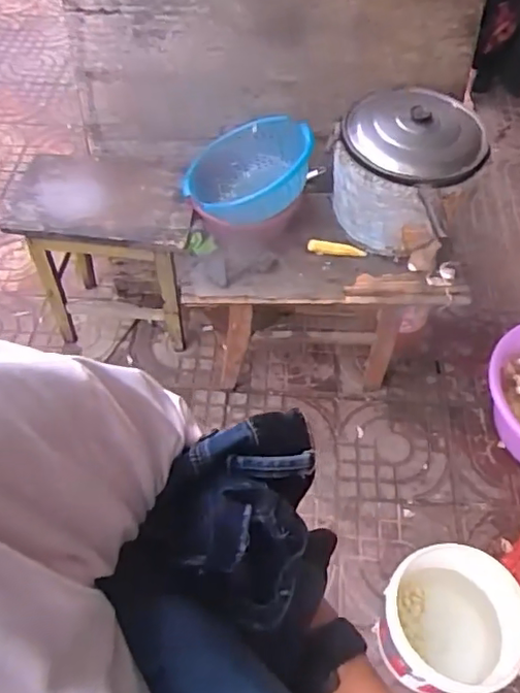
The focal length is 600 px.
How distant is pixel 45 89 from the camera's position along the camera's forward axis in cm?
248.7

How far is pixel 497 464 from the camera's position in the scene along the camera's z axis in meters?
1.612

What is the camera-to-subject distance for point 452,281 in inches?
55.68

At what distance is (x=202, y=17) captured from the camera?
1.396 meters

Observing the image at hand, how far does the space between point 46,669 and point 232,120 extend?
1.496 m

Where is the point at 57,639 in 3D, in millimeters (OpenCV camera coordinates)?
(-79, 115, 234)

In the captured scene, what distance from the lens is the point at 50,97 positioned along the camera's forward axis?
2.461 meters

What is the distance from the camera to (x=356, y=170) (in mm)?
1291

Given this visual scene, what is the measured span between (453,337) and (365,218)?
61.3cm

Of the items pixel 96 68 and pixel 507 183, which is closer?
pixel 96 68

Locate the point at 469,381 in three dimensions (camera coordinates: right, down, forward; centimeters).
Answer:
(61.1, 10.1, 173.6)

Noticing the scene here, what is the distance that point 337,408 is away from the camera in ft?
5.475

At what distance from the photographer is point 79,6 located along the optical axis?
1377 mm

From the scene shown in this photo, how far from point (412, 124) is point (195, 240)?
0.547 m

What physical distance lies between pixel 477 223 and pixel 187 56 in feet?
3.904

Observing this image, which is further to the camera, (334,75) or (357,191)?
(334,75)

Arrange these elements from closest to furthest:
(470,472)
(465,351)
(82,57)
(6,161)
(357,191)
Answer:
(357,191), (82,57), (470,472), (465,351), (6,161)

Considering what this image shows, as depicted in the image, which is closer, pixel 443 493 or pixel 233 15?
pixel 233 15

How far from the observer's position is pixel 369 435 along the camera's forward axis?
1.640 meters

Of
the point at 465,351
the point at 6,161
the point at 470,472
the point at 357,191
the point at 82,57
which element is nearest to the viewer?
the point at 357,191

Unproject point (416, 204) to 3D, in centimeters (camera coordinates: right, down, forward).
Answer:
(33.3, -30.2, 127.4)

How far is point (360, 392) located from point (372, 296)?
391mm

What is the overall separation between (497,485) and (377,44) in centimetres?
116.0
